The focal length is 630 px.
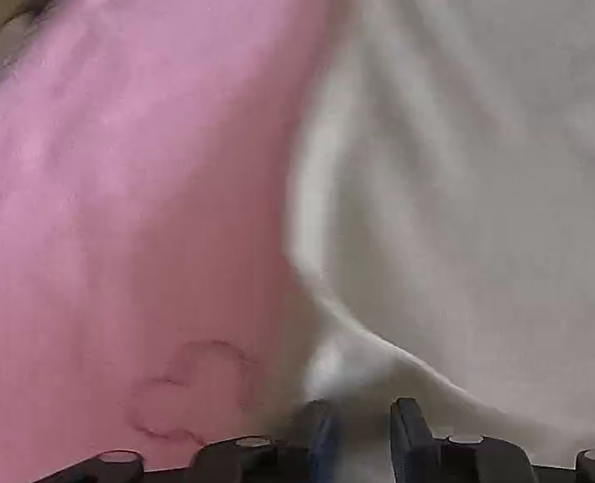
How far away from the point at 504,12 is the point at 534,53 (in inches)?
1.28

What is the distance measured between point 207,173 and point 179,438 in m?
0.09

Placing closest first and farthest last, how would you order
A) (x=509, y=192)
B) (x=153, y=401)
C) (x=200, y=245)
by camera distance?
(x=153, y=401) < (x=200, y=245) < (x=509, y=192)

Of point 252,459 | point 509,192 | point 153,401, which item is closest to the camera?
point 252,459

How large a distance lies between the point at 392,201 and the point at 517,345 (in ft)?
0.22

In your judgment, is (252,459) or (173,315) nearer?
(252,459)

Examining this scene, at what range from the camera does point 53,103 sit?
218 millimetres

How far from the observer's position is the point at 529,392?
18.9 cm

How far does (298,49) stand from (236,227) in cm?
9.7

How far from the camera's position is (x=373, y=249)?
0.21m

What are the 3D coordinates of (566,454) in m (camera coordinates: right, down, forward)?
(0.081, 0.065, 0.169)

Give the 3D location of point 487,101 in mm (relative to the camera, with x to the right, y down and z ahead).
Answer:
(84, -64, 268)

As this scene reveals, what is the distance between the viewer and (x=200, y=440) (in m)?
0.17

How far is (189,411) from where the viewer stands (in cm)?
16.9

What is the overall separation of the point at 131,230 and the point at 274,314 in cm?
5.3

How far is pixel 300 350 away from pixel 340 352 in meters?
0.01

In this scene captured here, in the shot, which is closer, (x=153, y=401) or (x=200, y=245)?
(x=153, y=401)

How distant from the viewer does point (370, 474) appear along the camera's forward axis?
0.529 ft

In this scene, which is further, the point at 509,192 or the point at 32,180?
the point at 509,192

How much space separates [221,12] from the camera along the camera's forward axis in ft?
0.87

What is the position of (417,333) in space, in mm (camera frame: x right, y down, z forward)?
(38, 29, 194)

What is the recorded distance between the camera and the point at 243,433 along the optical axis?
0.550ft

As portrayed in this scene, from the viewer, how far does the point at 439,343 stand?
0.635ft
